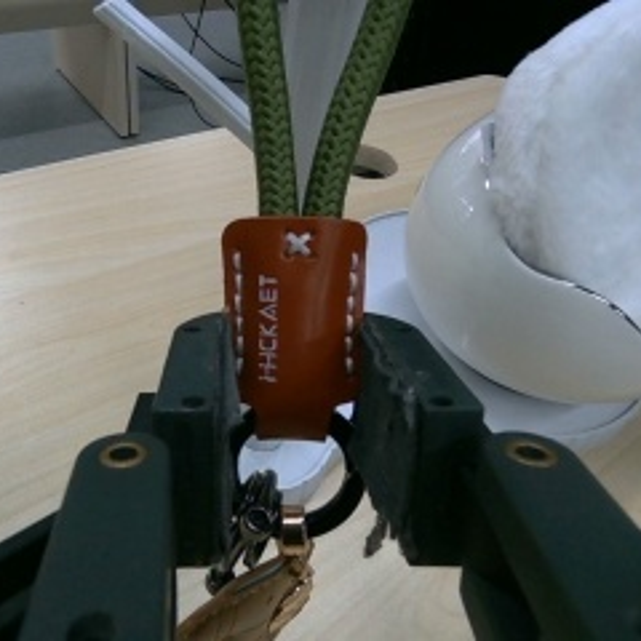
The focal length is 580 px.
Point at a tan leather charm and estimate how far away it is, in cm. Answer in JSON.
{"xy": [292, 257], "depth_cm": 8.4}
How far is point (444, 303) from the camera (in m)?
0.23
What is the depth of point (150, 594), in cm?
4.8
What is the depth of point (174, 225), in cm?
34.8
